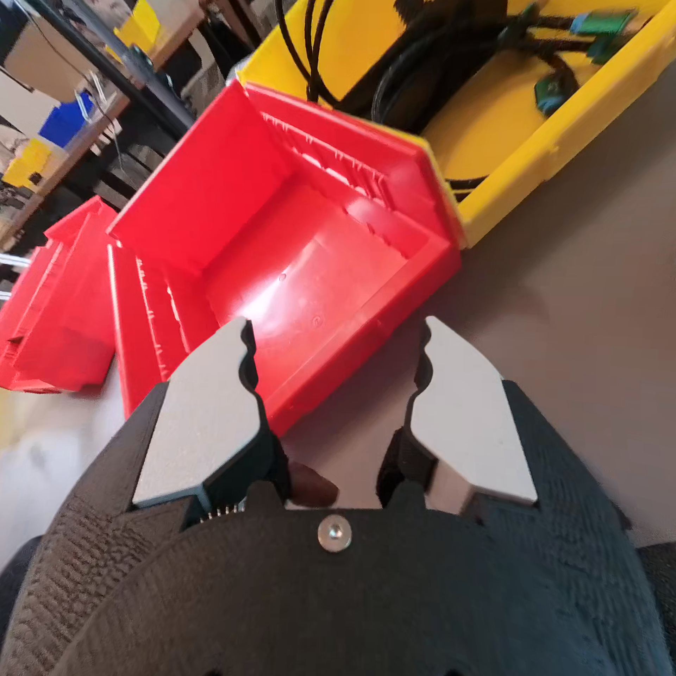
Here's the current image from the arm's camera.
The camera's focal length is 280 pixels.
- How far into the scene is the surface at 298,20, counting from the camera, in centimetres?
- Roughly 29.1 cm.
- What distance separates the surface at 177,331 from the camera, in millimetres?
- Roughly 262 mm.
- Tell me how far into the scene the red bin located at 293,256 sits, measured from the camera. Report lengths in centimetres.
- Roughly 30.5 cm.
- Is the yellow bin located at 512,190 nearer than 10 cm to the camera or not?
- No.
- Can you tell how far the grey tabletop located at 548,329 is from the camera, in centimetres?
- Roughly 17.1 cm.
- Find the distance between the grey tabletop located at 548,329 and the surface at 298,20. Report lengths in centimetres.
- Roughly 38.1 cm.
